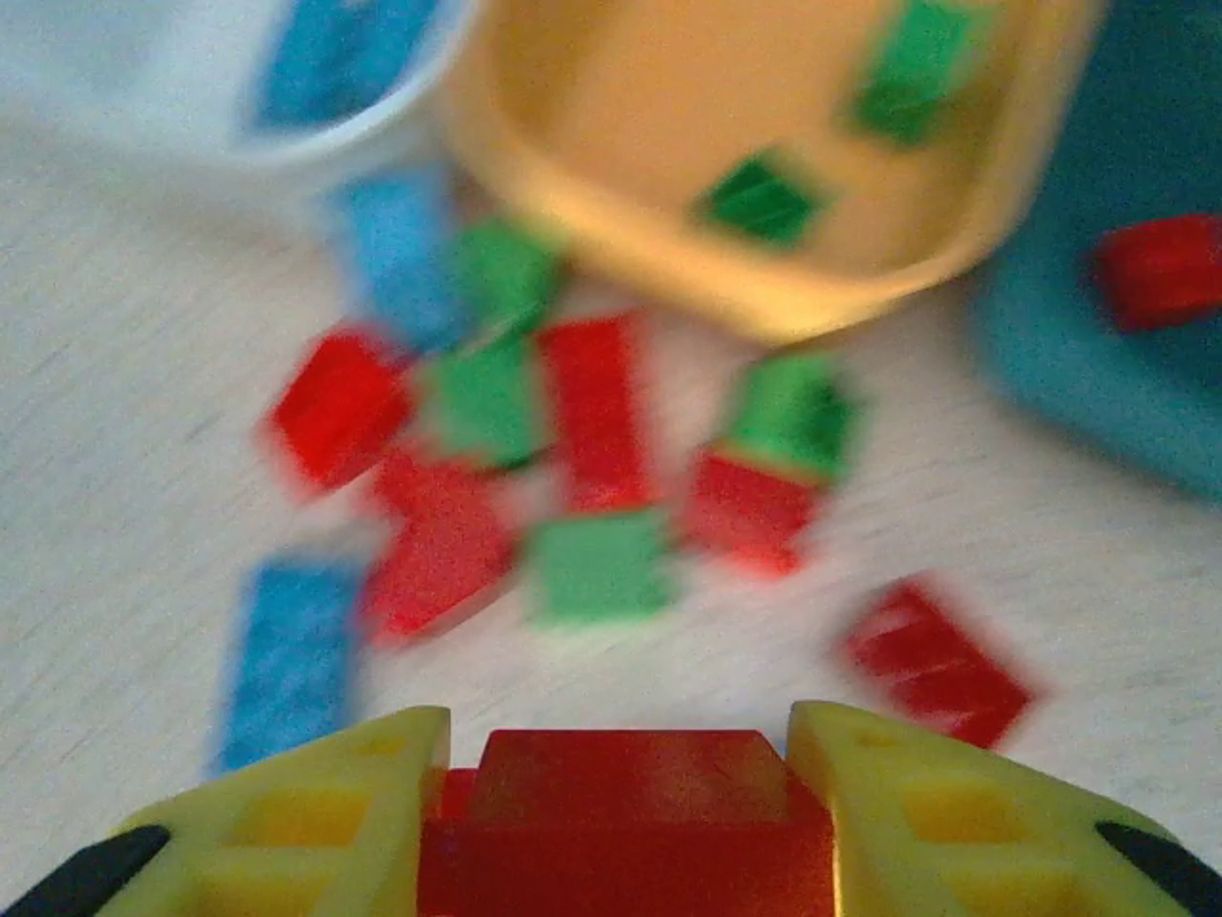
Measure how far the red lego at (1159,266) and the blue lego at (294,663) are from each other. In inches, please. approximately 11.7 in
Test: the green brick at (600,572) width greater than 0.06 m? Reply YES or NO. NO
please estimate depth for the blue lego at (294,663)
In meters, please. approximately 0.214 m
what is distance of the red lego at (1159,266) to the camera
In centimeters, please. approximately 24.2 cm
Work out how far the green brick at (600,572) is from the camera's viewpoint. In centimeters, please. approximately 22.3 cm
